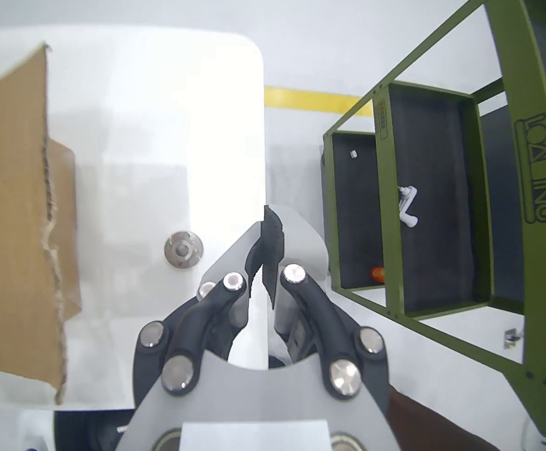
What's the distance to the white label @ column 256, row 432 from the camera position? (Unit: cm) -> 4.7
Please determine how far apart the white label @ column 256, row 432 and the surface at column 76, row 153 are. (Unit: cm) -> 40.9
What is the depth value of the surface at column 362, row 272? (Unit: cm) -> 92.2
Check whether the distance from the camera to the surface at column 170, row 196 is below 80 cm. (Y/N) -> Y.
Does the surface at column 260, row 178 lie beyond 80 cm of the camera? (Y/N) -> N.
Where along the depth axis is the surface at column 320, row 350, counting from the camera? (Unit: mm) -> 67
